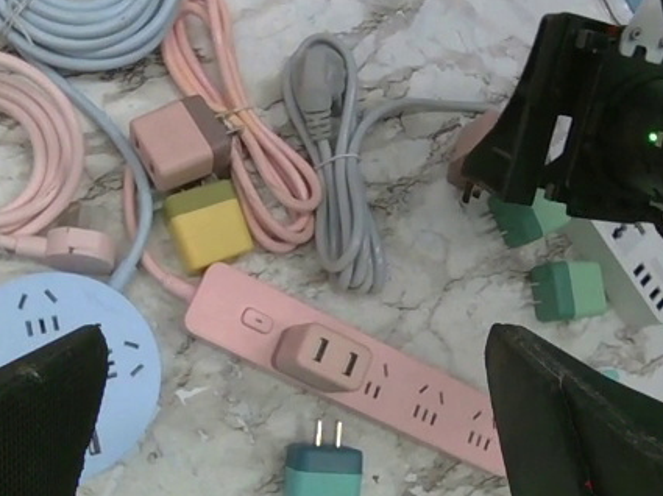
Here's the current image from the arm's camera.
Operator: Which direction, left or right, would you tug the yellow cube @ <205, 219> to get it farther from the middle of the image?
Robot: Left
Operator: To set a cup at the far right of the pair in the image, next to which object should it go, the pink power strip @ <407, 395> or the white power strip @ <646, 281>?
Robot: The white power strip
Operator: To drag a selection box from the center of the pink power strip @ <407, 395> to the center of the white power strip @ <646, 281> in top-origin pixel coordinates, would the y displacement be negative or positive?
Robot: Negative
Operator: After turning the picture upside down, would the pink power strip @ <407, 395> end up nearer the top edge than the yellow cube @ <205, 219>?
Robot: Yes
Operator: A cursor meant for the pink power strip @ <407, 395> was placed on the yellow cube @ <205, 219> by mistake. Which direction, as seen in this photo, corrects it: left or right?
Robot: Right
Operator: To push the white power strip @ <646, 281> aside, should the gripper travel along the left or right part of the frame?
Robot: Right
